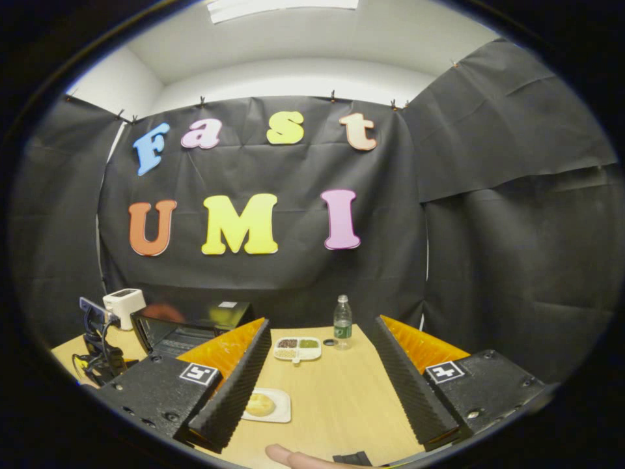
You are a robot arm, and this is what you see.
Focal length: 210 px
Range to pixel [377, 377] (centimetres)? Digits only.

44.0

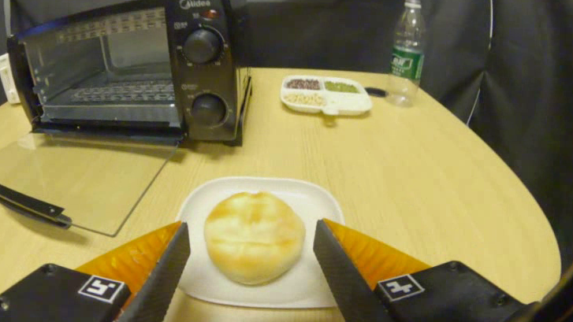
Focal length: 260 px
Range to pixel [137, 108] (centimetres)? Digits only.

27.4

